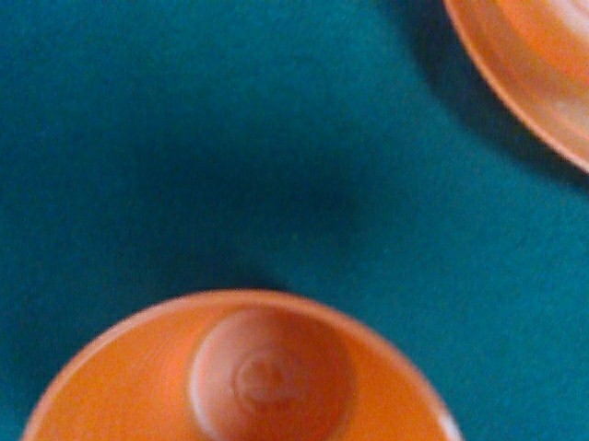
Operator: dist the point at (415, 60) to the point at (107, 203)?
(A) 0.039 metres
(B) 0.106 metres
(C) 0.064 metres
(D) 0.024 metres
Robot: (B)
Operator: dist the point at (401, 207) to the point at (44, 45)?
(A) 0.064 metres
(B) 0.122 metres
Robot: (B)
Operator: dist the point at (79, 234) to the point at (248, 24)?
(A) 0.042 metres
(B) 0.084 metres
(C) 0.119 metres
(D) 0.060 metres
Robot: (B)
Operator: i need the depth for the point at (415, 60)
(A) 0.175 metres
(B) 0.102 metres
Robot: (A)
Operator: In this picture, how far from the camera is the point at (44, 45)?
(A) 0.177 metres
(B) 0.314 metres
Robot: (A)
Operator: Is the point at (401, 207) out past 0.13 metres from the camera?
(A) Yes
(B) No
Robot: (A)
Operator: Depth estimate for the point at (248, 24), please.
(A) 0.176 metres
(B) 0.258 metres
Robot: (A)
Operator: What depth would a depth sensor at the camera report for the point at (367, 299)?
(A) 0.175 metres
(B) 0.108 metres
Robot: (A)
